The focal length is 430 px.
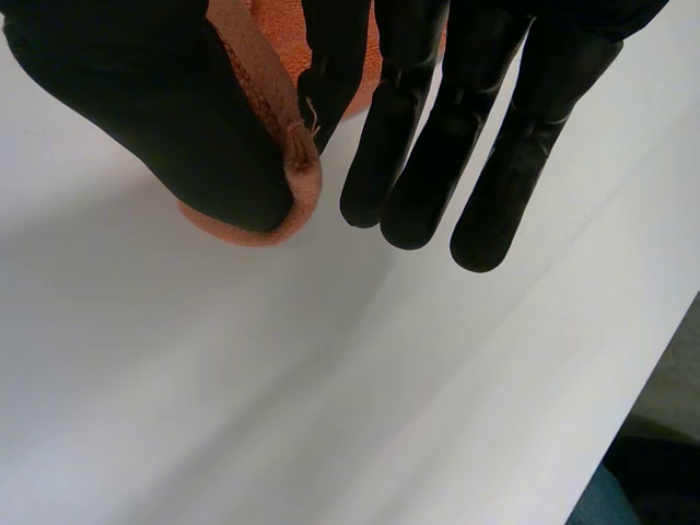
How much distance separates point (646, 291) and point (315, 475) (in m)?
0.289

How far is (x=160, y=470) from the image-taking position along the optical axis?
196 millimetres

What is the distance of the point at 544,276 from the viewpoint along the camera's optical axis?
29.2 cm

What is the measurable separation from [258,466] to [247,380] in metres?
0.043

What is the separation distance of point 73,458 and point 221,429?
0.204 ft

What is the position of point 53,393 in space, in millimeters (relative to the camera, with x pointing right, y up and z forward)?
(-127, -58, 185)

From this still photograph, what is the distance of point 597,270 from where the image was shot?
1.029 feet

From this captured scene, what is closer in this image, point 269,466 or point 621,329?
point 269,466

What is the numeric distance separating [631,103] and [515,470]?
310 mm

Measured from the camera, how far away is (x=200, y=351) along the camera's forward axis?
8.11 inches

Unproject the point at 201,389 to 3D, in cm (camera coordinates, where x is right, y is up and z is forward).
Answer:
(-6.9, -6.3, 20.5)

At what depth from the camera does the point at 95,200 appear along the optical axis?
0.197 meters

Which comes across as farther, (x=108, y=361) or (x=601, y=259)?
(x=601, y=259)

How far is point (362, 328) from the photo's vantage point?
0.776ft

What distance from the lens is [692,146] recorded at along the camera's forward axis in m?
0.391

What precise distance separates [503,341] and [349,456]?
0.393ft

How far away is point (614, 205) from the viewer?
332mm

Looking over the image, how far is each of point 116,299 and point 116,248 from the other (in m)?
0.023

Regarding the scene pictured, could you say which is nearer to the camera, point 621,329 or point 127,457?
point 127,457

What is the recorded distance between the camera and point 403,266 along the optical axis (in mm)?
250

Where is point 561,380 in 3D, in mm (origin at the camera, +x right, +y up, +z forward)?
(146, -82, 290)
